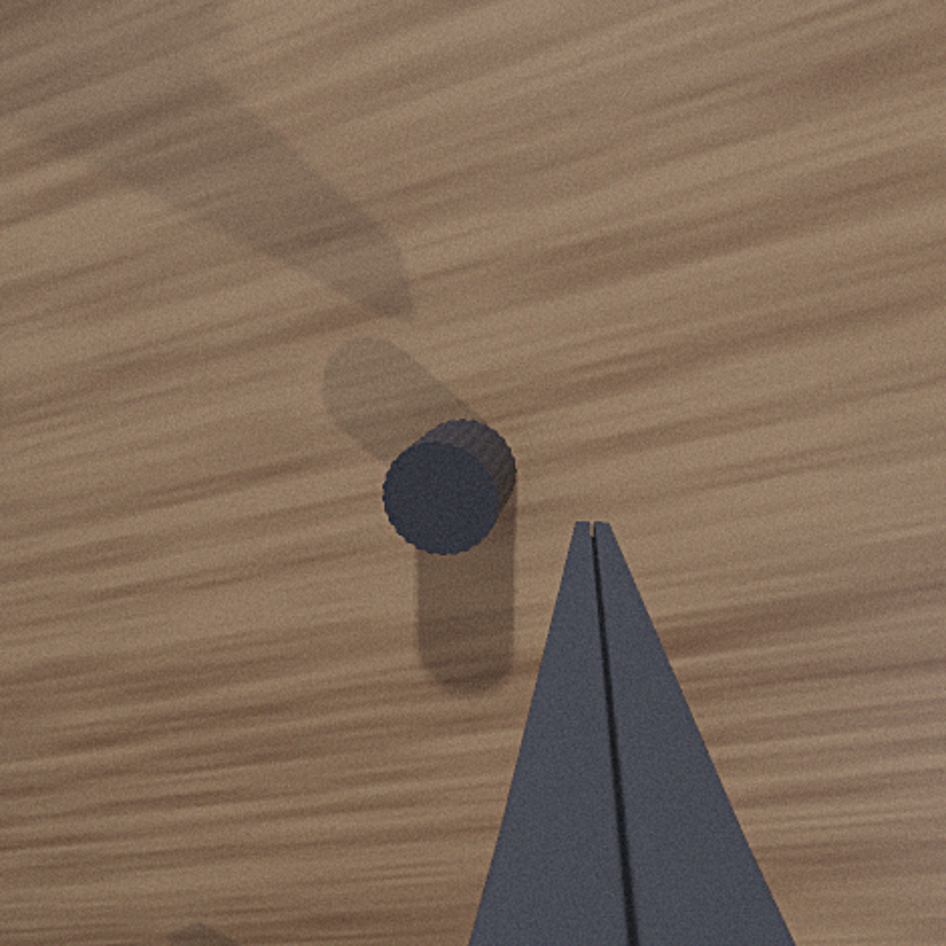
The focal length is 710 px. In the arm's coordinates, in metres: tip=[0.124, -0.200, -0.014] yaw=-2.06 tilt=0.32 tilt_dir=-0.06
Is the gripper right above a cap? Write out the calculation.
Cap: at (449, 488)
Where the gripper would land: (603, 468)
Offset right in the image ≈ -0.032 m
Offset up in the image ≈ 0.000 m
Image right, in the arm's axes = (cos(yaw), sin(yaw)) = (cos(-2.06), sin(-2.06)) = (-0.470, -0.883)
Image up, in the arm's axes = (-sin(yaw), cos(yaw)) = (0.883, -0.470)
Move = offset right × image right + offset up × image up = -0.032 × (-0.470, -0.883) + 0.000 × (0.883, -0.470) = (0.015, 0.028) m
Target = tip + move = (0.124, -0.200) + (0.015, 0.028) = (0.139, -0.172) m
Distance to move = √(0.015² + 0.028²) = 0.032 m
Lined up (within 0.02 m)? 0.032 ≥ 0.02, so no
